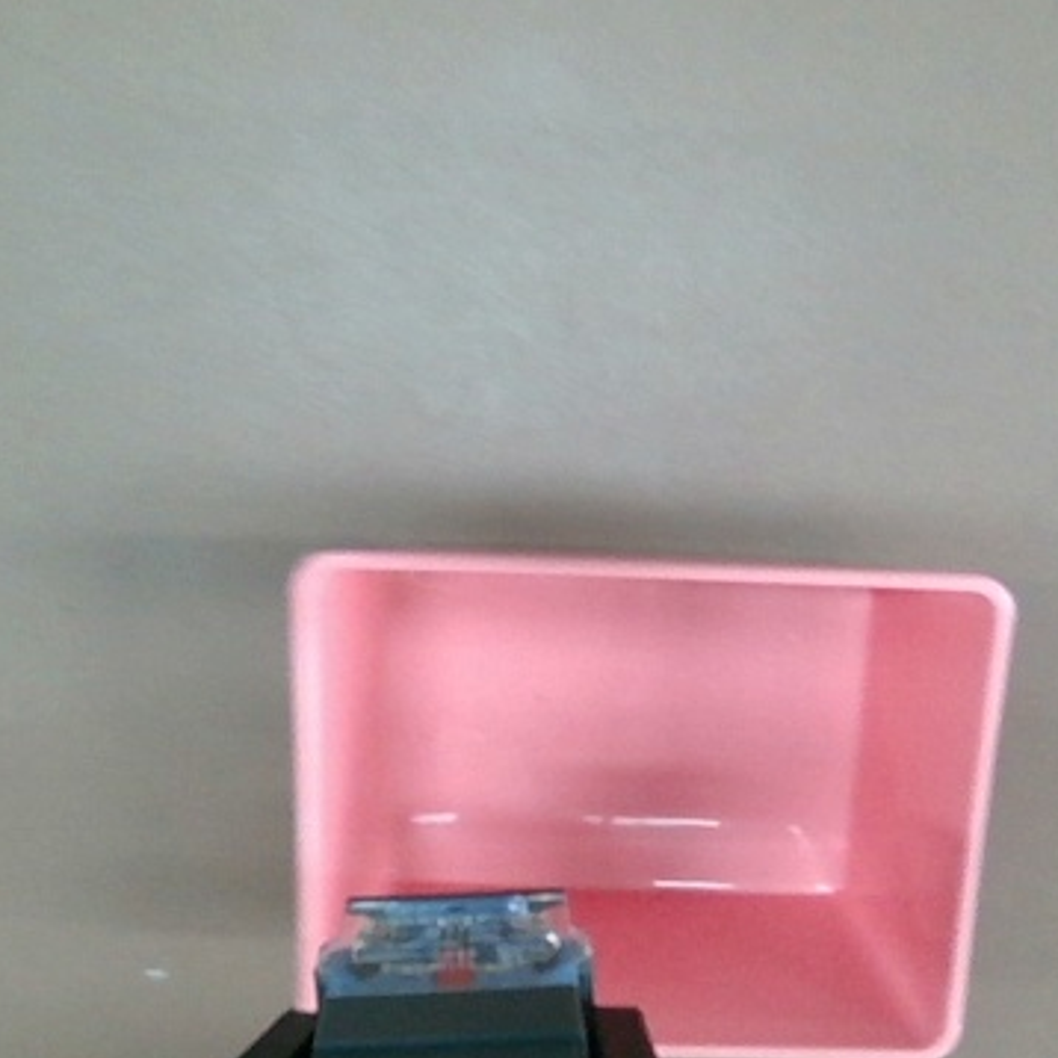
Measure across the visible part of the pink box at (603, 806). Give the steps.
True size ≈ 14.4 cm
Opposite edges: (296, 793), (981, 822)
Size in the image = √((981 - 296)² + (822 - 793)²) = 686 px
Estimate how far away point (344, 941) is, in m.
0.154
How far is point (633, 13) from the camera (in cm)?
27.2
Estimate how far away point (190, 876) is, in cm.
31.8
